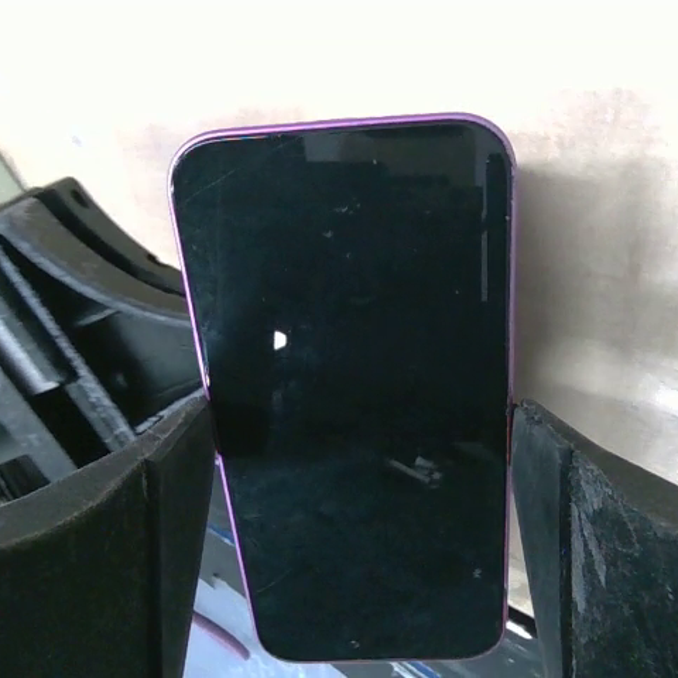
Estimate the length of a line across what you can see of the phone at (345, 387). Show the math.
True size ≈ 6.9 cm
Endpoints: (207, 390), (510, 385)
Apparent size = √((510 - 207)² + (390 - 385)²) = 303 px
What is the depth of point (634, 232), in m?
0.149
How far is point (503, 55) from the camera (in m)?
0.152
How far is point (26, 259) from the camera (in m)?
0.174
